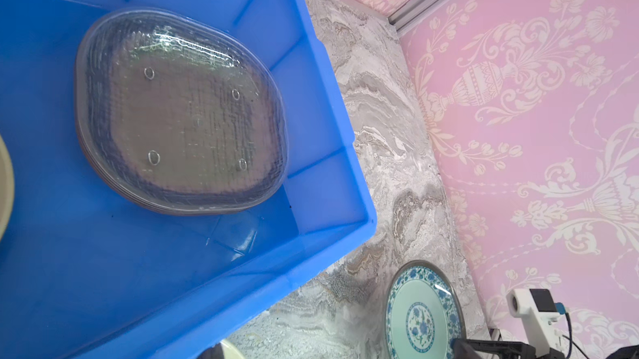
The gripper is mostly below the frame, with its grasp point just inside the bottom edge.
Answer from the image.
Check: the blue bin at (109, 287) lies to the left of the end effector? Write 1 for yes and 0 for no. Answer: 1
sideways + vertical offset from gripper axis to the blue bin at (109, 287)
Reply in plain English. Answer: Go 5.8 in left and 1.5 in down.
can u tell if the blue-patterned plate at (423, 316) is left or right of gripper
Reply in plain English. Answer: Confirmed: right.
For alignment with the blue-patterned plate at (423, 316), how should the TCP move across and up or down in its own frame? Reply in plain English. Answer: You'd move 4.5 in right and 7.9 in down.
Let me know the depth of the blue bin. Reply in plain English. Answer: Maybe 7.0 in.
